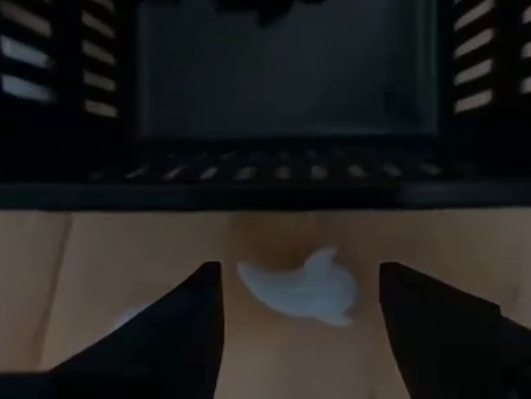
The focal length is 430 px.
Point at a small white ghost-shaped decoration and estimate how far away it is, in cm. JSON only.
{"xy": [311, 292], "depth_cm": 12.2}
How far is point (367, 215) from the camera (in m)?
0.121
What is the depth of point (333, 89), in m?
0.119
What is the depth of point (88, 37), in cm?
10.4
